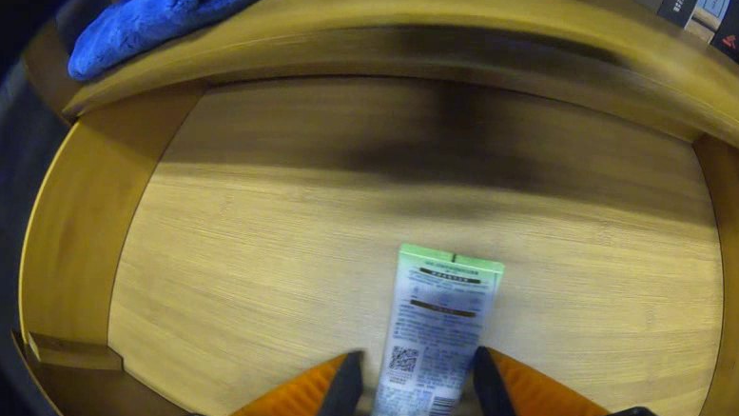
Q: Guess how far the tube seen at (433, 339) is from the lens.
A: 14.0 centimetres.
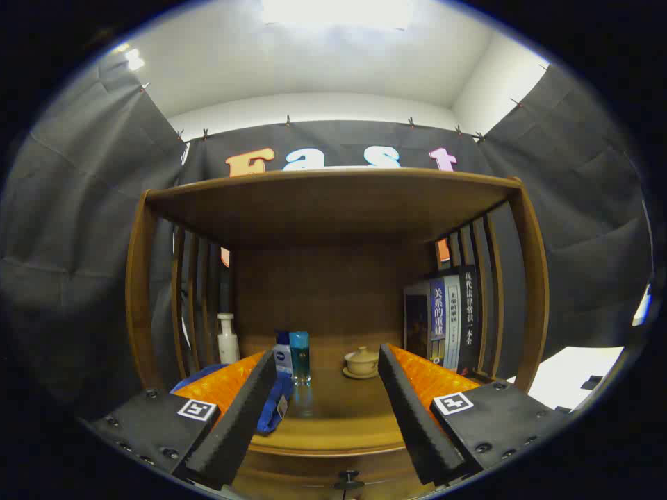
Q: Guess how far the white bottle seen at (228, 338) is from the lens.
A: 40.5 centimetres.
